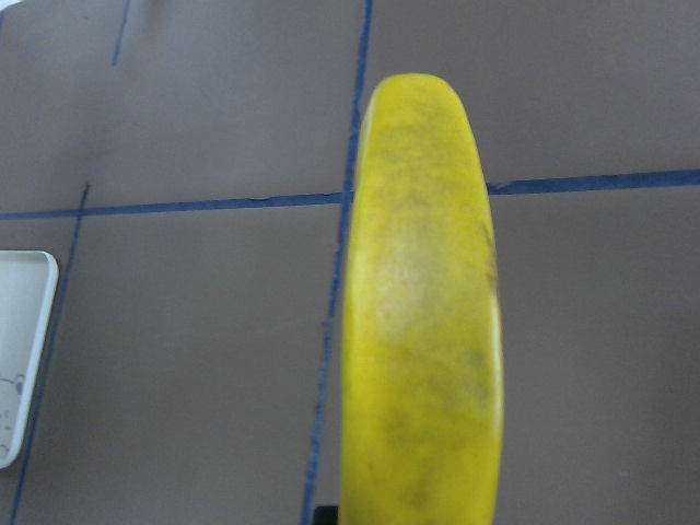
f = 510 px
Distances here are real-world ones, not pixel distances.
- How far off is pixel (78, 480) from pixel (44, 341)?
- 19.7 centimetres
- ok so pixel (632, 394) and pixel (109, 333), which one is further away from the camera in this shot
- pixel (109, 333)
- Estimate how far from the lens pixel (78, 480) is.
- 56.2 centimetres
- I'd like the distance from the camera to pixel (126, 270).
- 60.2 centimetres
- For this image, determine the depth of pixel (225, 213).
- 53.0 centimetres
